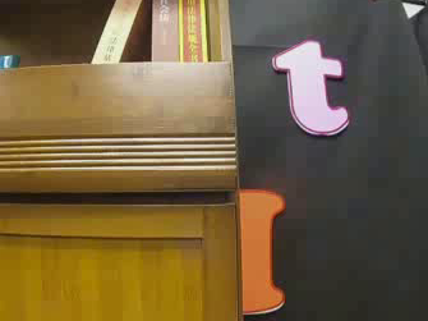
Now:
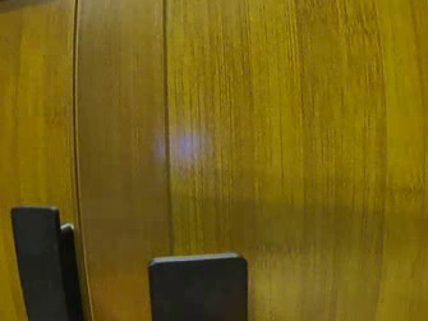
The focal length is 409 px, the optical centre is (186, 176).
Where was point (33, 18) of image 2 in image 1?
out of view
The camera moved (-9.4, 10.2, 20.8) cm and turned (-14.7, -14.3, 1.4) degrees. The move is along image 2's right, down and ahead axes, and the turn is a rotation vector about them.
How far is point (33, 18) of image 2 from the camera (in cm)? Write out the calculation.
Same point in image 1: out of view, so can't triangulate
Depth by eye ≈ 23.6 cm
